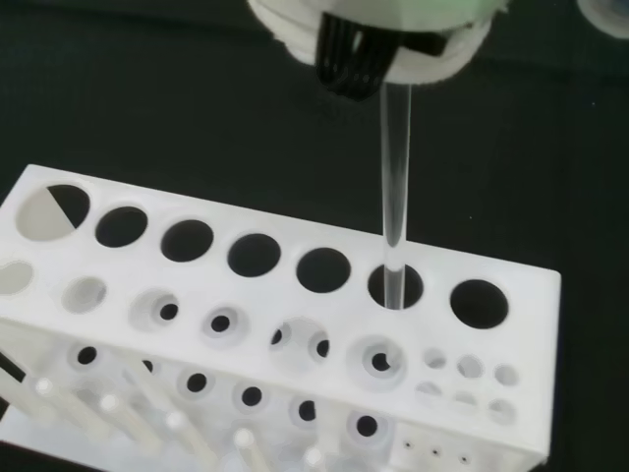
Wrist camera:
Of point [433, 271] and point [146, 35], point [433, 271] is higher.
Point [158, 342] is 84 mm above the work surface.
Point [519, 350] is 86 mm above the work surface.
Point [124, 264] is 85 mm above the work surface.
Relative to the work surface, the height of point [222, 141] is 0 mm.
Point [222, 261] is 85 mm above the work surface.
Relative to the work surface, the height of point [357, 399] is 85 mm.
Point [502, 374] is 85 mm above the work surface.
